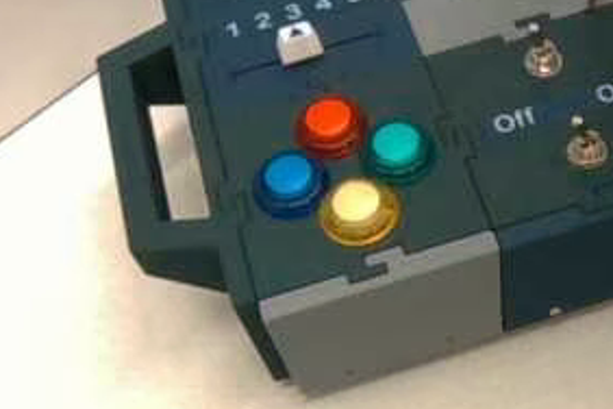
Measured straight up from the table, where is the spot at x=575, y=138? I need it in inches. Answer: approx. 3.4 inches
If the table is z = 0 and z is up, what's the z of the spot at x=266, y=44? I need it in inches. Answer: approx. 3.4 inches
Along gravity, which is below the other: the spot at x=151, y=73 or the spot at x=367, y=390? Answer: the spot at x=367, y=390
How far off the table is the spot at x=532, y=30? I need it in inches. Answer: approx. 3.3 inches
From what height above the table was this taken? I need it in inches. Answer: approx. 16.1 inches
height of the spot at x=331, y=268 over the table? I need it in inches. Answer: approx. 3.4 inches
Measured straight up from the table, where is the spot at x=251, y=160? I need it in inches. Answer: approx. 3.4 inches
